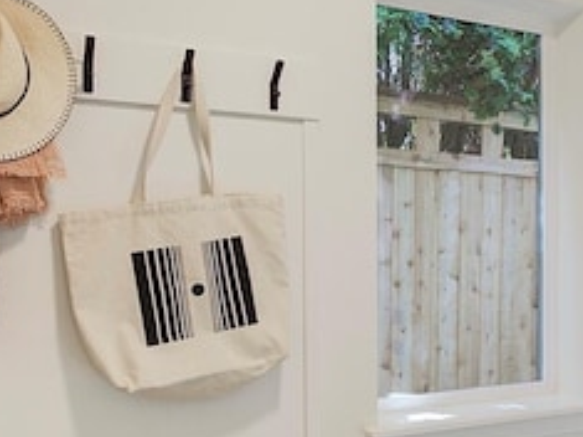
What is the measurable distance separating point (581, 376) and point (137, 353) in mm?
1404

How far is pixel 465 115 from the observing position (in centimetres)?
205

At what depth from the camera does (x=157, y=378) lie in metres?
1.40

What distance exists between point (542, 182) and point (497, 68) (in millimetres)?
391

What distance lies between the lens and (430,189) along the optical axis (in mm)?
1971

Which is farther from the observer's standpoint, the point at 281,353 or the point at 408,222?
the point at 408,222

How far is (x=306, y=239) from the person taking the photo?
1.61 metres

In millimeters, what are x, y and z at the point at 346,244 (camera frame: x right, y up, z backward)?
(144, -69, -1663)

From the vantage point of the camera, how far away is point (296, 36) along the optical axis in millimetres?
1653

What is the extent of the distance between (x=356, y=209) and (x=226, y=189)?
34 centimetres

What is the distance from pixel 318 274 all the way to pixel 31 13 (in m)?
0.82

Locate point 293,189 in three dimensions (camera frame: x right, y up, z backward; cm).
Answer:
(1, 6, -160)

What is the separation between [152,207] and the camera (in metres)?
1.45

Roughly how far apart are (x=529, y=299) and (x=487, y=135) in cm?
54

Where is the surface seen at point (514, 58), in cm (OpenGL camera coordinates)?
(72, 50, -212)

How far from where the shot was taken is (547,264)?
2.11 m

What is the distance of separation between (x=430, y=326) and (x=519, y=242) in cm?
43

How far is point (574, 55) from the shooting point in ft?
6.86

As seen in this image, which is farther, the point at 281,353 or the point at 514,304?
the point at 514,304

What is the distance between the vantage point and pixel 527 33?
2.14 m
